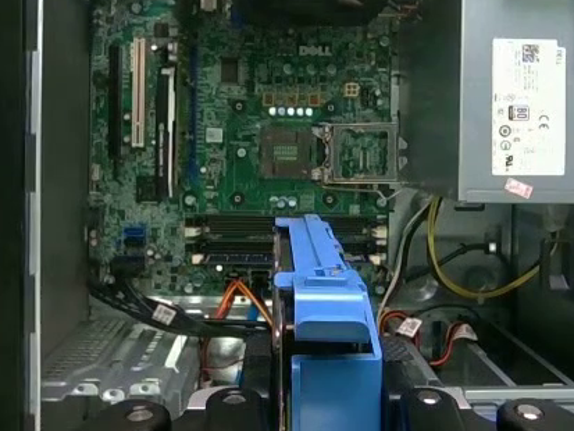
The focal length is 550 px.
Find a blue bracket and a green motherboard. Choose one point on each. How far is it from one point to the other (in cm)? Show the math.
Blue bracket: pixel (337, 383), depth: about 12.7 cm
Green motherboard: pixel (220, 116), depth: about 45.0 cm
Difference across the image: about 10.4 cm
Depth difference = 45.0 - 12.7 = 32.3 cm
Distance = sqrt(difference across the image^2 + depth difference^2) = sqrt(10.4^2 + 32.3^2) = 33.9 cm
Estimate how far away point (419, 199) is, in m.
0.463
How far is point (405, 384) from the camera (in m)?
0.123
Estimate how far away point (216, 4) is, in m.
0.425
